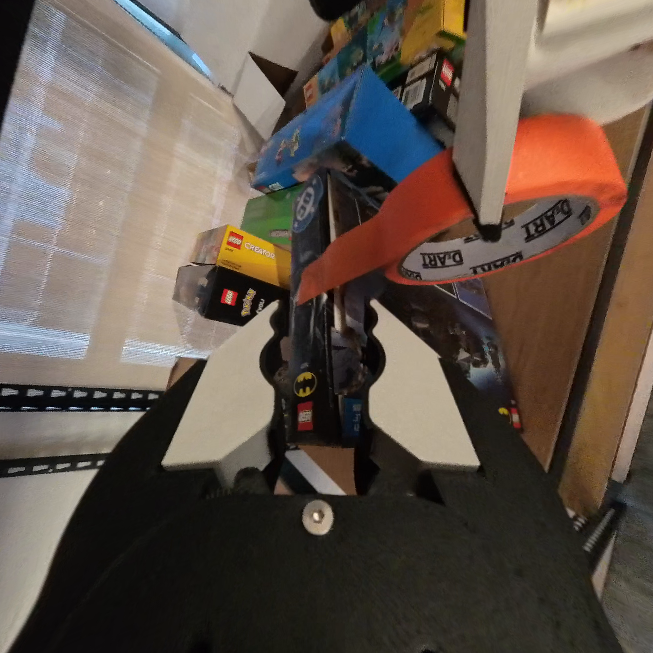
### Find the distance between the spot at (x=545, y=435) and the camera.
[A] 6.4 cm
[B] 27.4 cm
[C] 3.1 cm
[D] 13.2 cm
[B] 27.4 cm

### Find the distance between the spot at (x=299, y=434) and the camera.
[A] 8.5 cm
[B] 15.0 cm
[B] 15.0 cm

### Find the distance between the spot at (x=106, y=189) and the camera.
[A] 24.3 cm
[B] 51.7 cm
[B] 51.7 cm

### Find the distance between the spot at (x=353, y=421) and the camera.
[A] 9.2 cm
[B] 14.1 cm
[B] 14.1 cm

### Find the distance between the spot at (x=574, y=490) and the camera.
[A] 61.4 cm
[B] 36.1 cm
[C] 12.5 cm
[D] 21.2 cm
[A] 61.4 cm

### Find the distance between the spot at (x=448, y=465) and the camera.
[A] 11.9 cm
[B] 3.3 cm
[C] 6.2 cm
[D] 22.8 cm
[C] 6.2 cm

